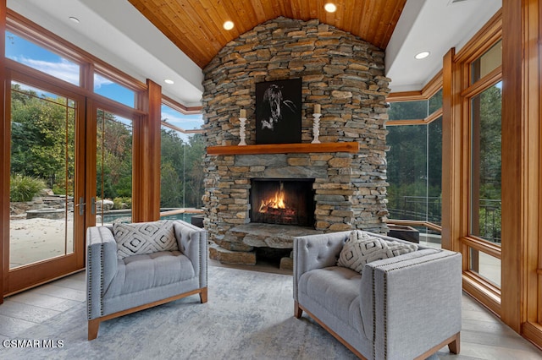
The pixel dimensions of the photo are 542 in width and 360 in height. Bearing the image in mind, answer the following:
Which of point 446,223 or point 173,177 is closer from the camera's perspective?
point 446,223

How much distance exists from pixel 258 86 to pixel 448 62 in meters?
2.49

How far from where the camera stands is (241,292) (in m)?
2.55

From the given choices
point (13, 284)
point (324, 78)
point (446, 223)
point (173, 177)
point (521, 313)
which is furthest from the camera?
point (173, 177)

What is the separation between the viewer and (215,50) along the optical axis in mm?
4023

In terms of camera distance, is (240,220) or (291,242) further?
(240,220)

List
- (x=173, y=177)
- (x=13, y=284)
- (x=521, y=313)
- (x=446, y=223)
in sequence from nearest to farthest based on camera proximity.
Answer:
(x=521, y=313) < (x=13, y=284) < (x=446, y=223) < (x=173, y=177)

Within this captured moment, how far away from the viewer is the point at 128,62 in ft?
11.7

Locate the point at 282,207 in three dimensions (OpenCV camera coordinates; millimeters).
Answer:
(180, 434, 3838)

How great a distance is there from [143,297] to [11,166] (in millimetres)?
1980

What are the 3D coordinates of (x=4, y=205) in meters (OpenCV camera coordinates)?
(-2.57, 0.25, 2.35)

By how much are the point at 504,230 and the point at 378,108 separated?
7.19ft

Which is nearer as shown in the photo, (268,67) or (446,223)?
(446,223)

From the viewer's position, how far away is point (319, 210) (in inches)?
136

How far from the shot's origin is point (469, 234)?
9.34 feet

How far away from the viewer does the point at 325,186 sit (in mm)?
3422

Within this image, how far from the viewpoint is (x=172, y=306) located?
2262 millimetres

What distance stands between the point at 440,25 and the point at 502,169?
5.34ft

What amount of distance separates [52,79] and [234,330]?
330 centimetres

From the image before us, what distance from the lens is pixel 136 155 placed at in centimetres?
401

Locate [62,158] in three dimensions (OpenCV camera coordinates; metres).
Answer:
(-2.51, -0.26, 2.93)

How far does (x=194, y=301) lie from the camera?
93.0 inches

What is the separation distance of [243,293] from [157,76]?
3535 mm
